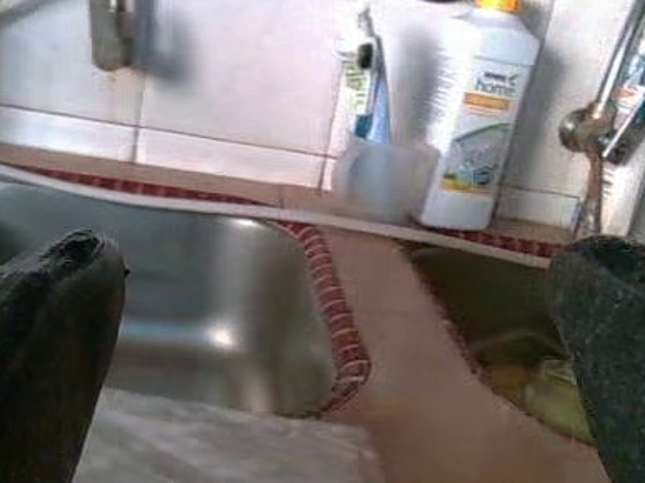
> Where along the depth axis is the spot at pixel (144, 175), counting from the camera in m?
0.625 metres.
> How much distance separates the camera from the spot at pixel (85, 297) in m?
0.082 metres.
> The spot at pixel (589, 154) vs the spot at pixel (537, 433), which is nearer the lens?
The spot at pixel (537, 433).
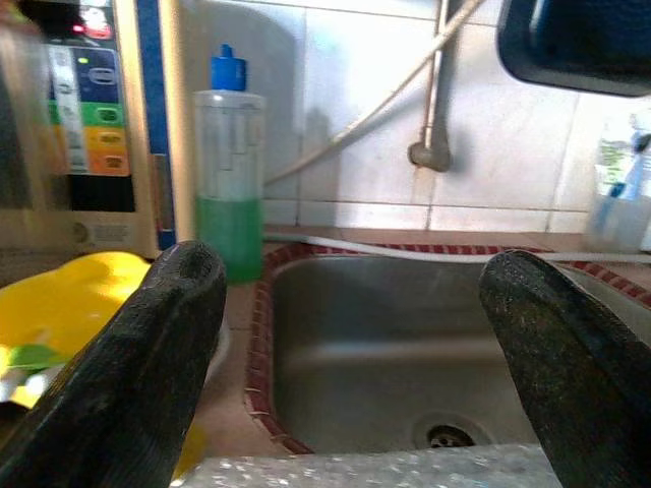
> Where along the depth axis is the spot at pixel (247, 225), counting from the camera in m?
0.375 metres.
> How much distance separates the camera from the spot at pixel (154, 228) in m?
0.367 metres.
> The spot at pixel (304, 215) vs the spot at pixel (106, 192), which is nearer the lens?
The spot at pixel (106, 192).
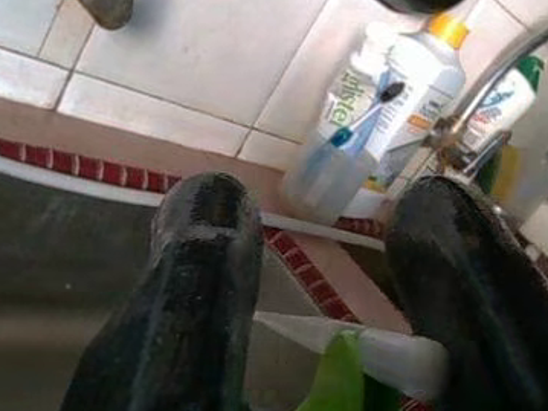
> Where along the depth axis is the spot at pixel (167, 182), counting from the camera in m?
0.486 metres.
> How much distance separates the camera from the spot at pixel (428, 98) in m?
0.595 metres.
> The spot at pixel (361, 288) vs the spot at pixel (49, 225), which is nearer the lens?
The spot at pixel (49, 225).
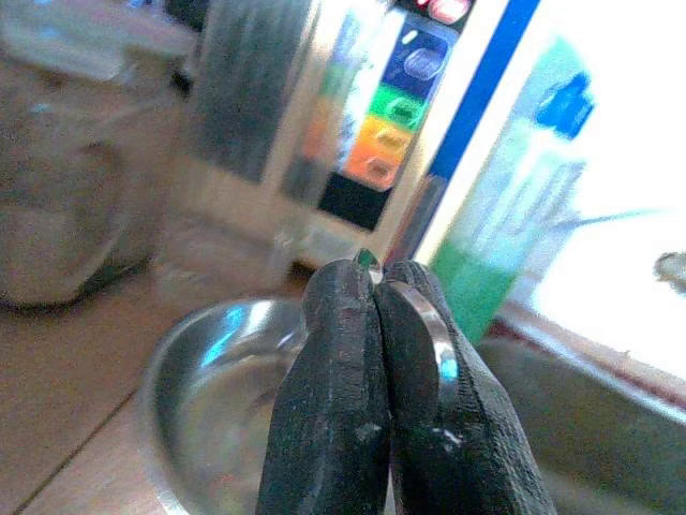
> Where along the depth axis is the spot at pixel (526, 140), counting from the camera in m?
0.264 metres.
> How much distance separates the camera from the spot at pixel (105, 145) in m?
0.184 metres.
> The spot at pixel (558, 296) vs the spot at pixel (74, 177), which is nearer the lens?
The spot at pixel (74, 177).
